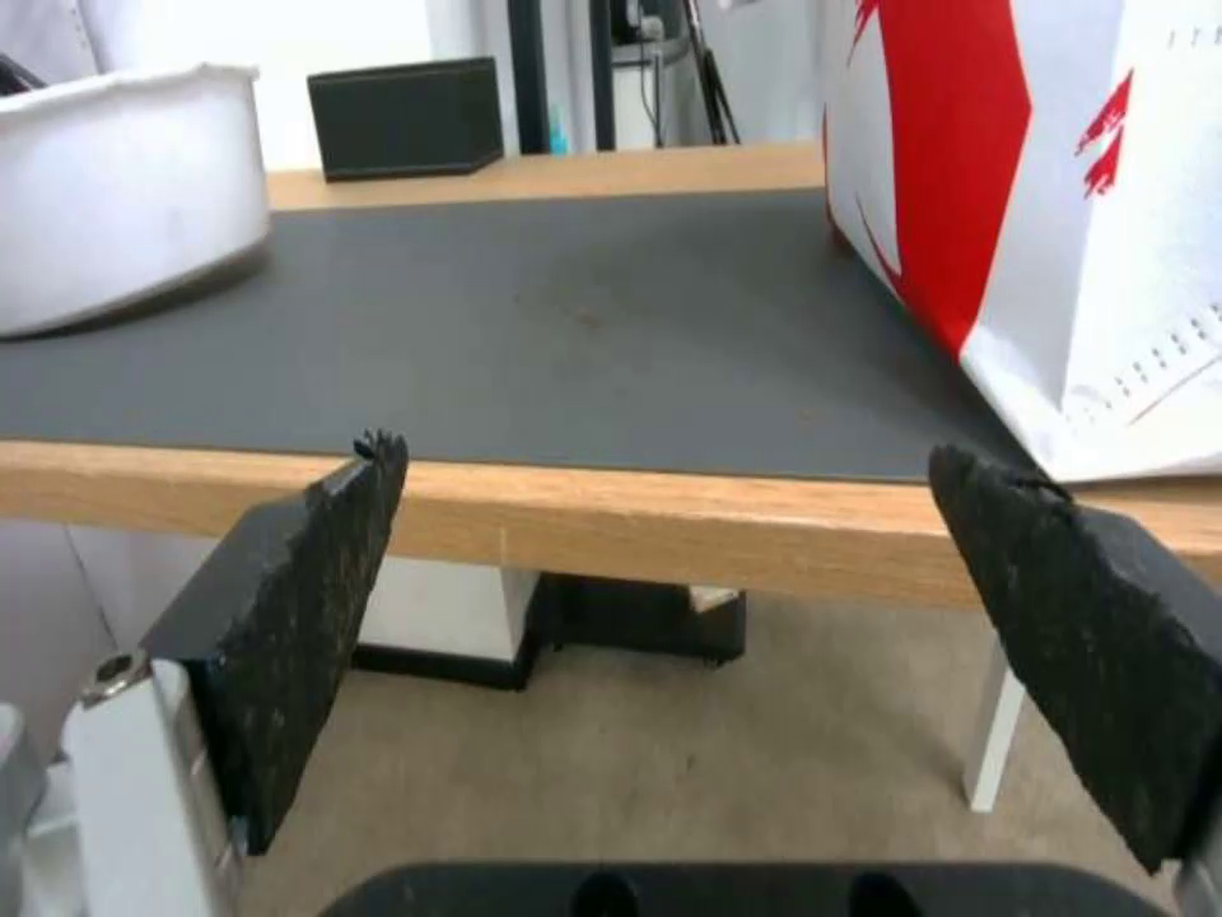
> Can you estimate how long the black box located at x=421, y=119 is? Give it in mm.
227
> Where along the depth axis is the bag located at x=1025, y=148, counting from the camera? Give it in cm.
18.7
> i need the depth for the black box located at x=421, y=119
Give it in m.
0.738
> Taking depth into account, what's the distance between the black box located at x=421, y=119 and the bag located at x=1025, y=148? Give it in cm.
69.8
